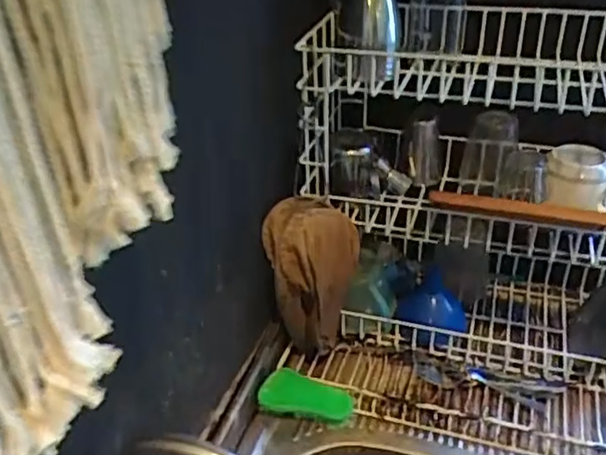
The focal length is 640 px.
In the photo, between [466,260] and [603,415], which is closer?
[603,415]

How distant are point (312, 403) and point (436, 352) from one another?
0.20 metres

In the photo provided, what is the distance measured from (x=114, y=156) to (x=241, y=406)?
51.1 centimetres

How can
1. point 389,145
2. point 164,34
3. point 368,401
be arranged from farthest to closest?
point 389,145 → point 368,401 → point 164,34

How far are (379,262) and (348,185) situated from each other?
13.1 centimetres

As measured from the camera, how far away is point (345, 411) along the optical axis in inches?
33.26

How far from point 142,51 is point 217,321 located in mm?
406

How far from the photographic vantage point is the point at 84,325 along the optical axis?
38.2 centimetres

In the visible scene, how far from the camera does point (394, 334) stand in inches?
36.10

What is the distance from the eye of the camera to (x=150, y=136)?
38.2 cm

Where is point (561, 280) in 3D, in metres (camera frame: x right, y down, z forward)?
(0.414, 0.085, 1.032)

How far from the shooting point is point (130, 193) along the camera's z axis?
1.225ft

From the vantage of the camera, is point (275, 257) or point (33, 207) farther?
point (275, 257)

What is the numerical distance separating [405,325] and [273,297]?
19.2 cm

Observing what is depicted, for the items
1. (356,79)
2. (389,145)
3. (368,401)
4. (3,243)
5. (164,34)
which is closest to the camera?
(3,243)

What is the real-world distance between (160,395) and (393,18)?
57.8 cm

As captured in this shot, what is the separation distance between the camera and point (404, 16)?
0.89 m

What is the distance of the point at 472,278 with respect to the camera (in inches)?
41.29

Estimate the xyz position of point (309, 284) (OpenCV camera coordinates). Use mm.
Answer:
(8, 74, 822)

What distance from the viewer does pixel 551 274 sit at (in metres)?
1.02

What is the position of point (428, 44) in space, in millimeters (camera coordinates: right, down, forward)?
(177, -258, 905)

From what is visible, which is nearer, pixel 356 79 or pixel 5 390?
pixel 5 390

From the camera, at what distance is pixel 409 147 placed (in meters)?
0.97
